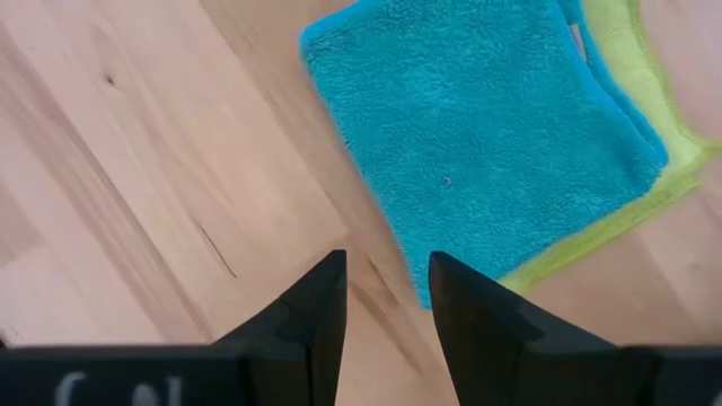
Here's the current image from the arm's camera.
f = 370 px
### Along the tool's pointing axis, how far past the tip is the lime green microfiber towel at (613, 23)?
14.4 cm.

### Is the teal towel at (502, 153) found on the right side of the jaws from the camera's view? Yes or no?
Yes.

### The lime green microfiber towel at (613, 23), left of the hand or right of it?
Right.

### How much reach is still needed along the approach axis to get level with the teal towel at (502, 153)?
8.4 cm.

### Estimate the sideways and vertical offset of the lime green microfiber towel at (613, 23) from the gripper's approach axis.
13.9 cm right, then 8.0 cm up.

